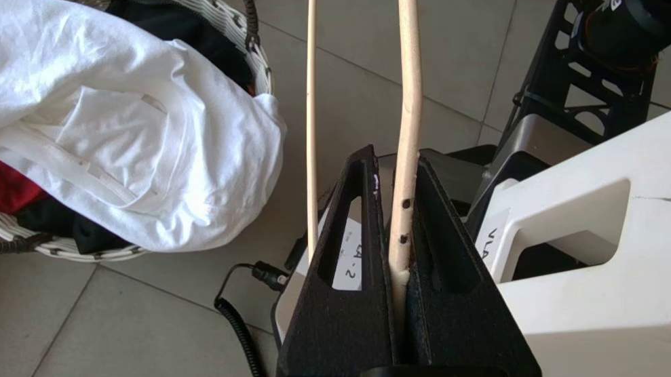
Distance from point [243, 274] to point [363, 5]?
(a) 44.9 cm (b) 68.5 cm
b
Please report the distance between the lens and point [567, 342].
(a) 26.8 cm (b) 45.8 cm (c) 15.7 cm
a
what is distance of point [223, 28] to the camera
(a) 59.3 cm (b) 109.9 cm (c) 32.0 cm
a
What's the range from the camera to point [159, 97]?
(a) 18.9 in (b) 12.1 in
a
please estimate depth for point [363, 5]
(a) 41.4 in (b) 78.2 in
a
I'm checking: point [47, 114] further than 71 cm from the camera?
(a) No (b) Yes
a
